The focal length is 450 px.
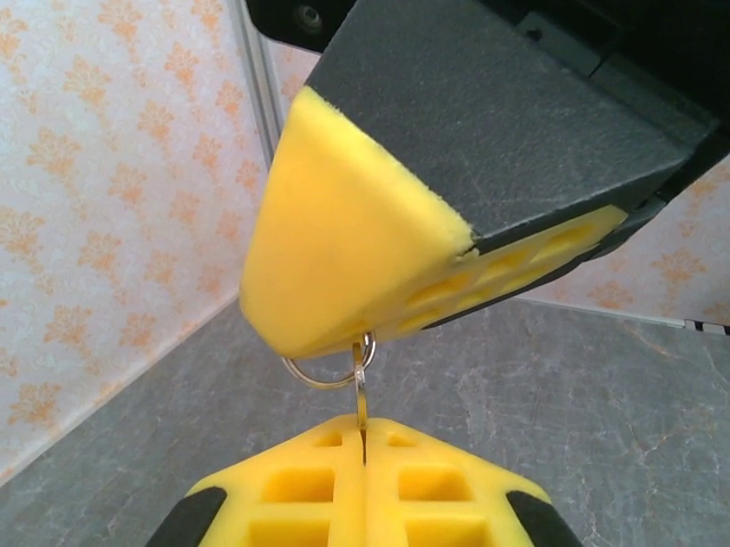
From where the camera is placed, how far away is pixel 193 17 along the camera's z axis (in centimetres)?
62.8

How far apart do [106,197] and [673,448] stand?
672mm

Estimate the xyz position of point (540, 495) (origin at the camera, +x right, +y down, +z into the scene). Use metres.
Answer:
(0.026, 0.031, 0.063)

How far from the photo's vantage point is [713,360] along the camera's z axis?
1.589 ft

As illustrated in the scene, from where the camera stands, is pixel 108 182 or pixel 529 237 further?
pixel 108 182

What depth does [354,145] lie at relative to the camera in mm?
60

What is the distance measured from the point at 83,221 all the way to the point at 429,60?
58.5 centimetres

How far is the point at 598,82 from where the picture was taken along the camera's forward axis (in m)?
0.065

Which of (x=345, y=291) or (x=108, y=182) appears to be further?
(x=108, y=182)

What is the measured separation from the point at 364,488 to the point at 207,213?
2.276 feet

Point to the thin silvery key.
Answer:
(362, 399)

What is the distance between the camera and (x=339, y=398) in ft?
1.677

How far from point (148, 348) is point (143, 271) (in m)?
0.110

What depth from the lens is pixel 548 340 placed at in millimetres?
549

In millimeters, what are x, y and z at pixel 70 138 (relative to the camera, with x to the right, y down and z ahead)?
(-333, -157, 512)

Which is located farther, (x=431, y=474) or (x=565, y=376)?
(x=565, y=376)

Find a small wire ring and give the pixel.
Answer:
(325, 384)

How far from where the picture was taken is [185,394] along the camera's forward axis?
0.548 metres

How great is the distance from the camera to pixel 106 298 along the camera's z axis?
57.5cm
